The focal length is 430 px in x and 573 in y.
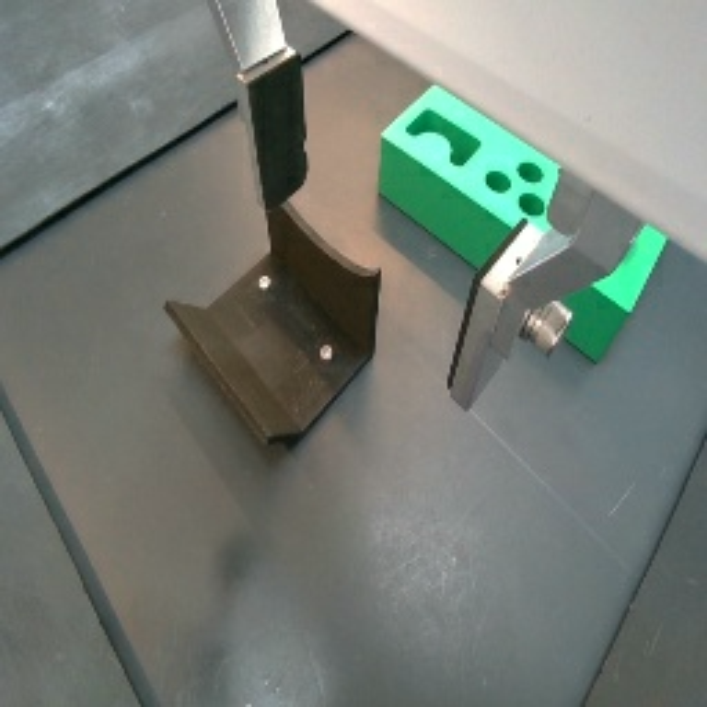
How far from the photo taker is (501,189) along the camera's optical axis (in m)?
0.377

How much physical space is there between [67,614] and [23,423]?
5.19 inches

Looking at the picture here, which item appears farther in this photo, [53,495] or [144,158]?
[144,158]

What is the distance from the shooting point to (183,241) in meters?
0.398

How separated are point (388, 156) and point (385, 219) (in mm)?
44

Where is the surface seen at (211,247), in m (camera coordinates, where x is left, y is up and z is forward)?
(0.123, 0.073, 0.395)

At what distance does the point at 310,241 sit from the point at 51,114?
282 mm

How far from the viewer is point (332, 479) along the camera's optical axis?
30.1 centimetres

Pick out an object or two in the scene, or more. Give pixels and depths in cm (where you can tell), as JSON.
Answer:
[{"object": "fixture", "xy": [277, 346], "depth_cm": 34.0}, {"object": "green board", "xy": [465, 167]}]

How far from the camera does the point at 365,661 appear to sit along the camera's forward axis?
25.2cm

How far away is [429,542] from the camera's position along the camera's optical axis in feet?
0.926

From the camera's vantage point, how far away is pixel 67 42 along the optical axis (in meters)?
0.406

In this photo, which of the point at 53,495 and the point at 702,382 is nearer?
the point at 53,495

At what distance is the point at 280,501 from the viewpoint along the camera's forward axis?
29.4 centimetres

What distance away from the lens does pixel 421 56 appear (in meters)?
0.081

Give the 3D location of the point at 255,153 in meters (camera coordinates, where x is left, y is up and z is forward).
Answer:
(0.032, 0.054, 0.154)

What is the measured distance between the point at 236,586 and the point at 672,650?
0.249 metres

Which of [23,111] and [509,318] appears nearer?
[509,318]
